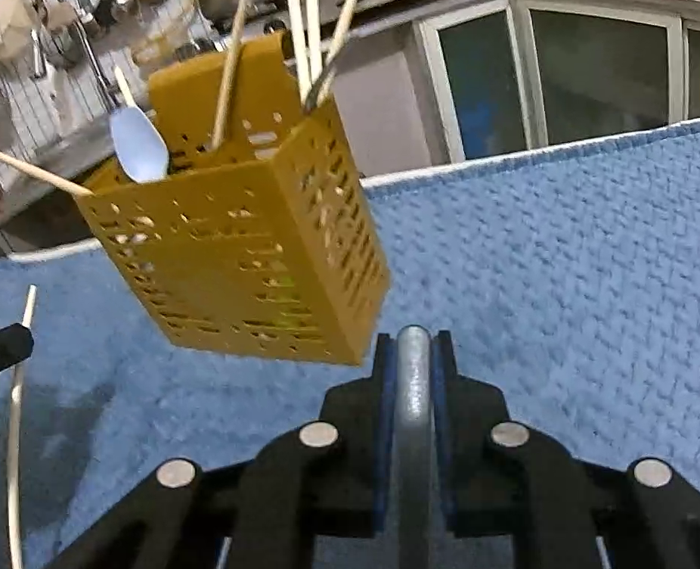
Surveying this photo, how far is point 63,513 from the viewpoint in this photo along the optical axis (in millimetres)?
227

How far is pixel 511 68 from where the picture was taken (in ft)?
3.891

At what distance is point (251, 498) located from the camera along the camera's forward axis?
0.069 meters

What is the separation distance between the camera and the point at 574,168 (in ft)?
1.063

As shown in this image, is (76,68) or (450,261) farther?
(76,68)

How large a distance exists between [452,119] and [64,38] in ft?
4.065

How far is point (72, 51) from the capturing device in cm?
114.9

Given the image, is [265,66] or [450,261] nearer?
[265,66]

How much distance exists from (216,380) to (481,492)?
23.4 cm

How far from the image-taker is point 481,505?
0.070 metres

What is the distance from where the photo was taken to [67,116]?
1.227m

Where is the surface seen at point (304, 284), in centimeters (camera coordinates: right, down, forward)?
(-2.2, 0.0, 22.2)

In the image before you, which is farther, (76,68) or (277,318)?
(76,68)

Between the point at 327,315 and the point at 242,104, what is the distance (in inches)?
5.05

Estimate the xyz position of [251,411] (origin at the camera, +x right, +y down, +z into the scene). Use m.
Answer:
(-0.057, 0.073, 0.254)

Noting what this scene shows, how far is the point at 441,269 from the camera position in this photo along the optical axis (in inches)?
11.48

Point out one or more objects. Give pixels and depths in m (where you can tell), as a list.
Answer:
- pale blue spoon [141, 150]: 0.270 m
- grey metal handle [413, 453]

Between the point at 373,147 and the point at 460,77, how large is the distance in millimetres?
308
